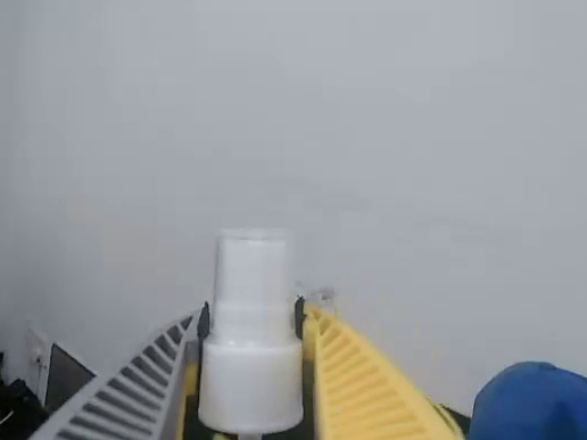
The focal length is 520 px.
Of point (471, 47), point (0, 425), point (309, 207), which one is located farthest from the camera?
point (0, 425)

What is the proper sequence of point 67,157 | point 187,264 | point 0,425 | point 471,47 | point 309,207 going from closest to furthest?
point 471,47
point 309,207
point 187,264
point 67,157
point 0,425

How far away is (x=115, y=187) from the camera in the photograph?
1.12 metres

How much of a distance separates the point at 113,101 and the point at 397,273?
75.2 centimetres

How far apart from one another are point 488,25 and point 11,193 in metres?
1.36

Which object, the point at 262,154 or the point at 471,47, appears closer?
the point at 471,47

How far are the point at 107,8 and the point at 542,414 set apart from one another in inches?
42.47

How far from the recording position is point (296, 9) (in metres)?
0.77

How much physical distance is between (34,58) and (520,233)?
125.8 centimetres

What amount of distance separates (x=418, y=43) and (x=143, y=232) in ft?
2.20

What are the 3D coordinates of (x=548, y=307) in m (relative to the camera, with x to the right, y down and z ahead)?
(0.274, 0.094, 0.569)

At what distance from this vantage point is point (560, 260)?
0.56 metres

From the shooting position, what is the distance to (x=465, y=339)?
2.077 feet

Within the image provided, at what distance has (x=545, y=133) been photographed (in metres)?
0.56

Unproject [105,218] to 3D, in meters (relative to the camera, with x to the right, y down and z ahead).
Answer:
(-0.429, -0.003, 1.164)

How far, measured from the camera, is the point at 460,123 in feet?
2.03

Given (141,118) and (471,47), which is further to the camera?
(141,118)

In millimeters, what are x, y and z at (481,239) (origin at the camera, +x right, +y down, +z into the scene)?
(218, 23, 612)

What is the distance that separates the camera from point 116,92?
1101mm

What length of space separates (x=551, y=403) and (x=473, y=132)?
11.73 inches

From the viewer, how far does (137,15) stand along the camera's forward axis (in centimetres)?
103.4

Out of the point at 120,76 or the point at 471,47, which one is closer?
the point at 471,47

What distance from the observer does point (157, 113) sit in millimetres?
1014
